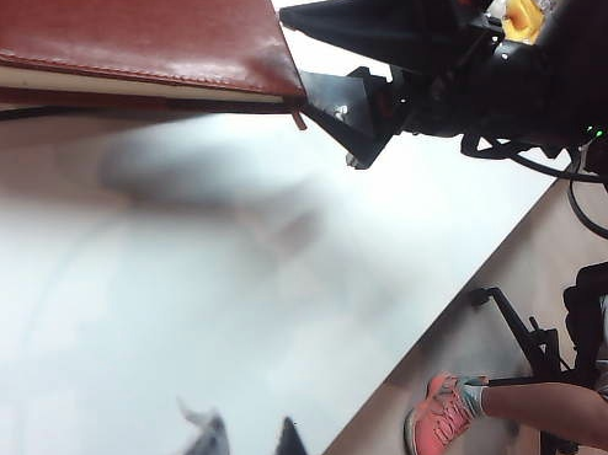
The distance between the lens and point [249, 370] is 31 centimeters.
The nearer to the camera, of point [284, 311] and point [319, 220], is point [284, 311].
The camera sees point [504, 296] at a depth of 189 centimeters.
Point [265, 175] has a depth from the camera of 38 centimeters.
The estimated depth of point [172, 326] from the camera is 29 centimeters.
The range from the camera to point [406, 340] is 42 centimeters.
